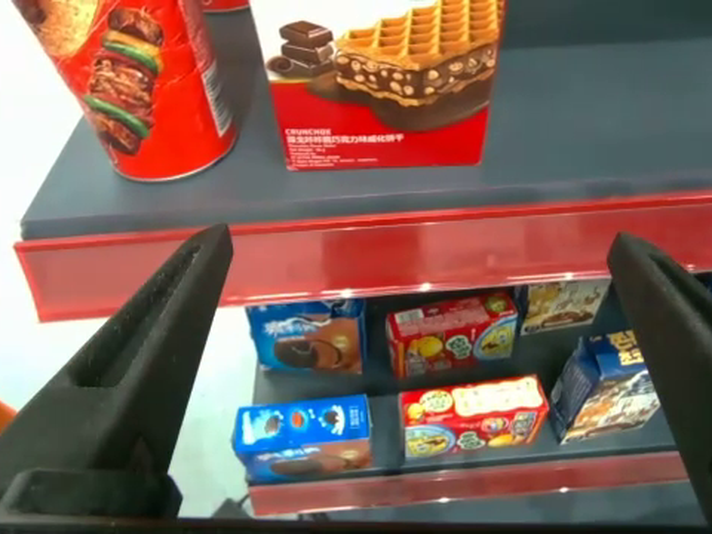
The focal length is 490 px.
How far away does the red chips can at (144, 82) sit from the point where this was shot? Answer in a sentence. Answer: The red chips can at (144, 82) lies at roughly 221 mm from the camera.
Tell me how far into the scene the wafer box at (381, 82) sits, measured from the camera. Answer in a sentence. Answer: The camera depth at the wafer box at (381, 82) is 211 mm.
distance camera point (586, 422)
Tell me briefly. Answer: Point (586, 422) lies at roughly 501 mm from the camera.
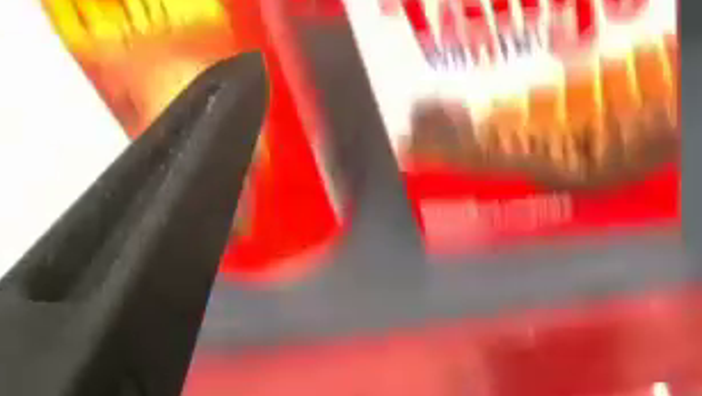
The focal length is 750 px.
How far away does point (479, 26) sit from the point where this was shot? Tell me briefly. Answer: Point (479, 26) lies at roughly 221 mm from the camera.
Tell me how far into the scene point (499, 296) sits, measured from the camera. Tell me briefly. Answer: The camera depth at point (499, 296) is 271 mm.
distance camera point (517, 243)
Tell me briefly. Answer: Point (517, 243) lies at roughly 283 mm from the camera.
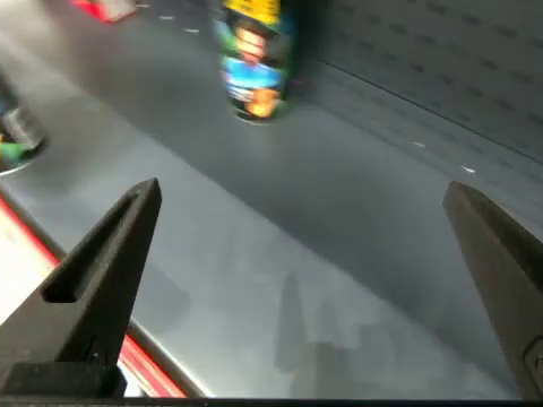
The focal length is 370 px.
How far away does the standing can at (256, 57) sit from the point where this was shot? Answer in a sentence. Answer: The standing can at (256, 57) lies at roughly 346 mm from the camera.
Tell me how far into the scene point (283, 58) sits, measured from the camera. Tell me briefly. Answer: The camera depth at point (283, 58) is 355 mm.
distance camera point (519, 50)
Tell me briefly. Answer: Point (519, 50) lies at roughly 259 mm from the camera.
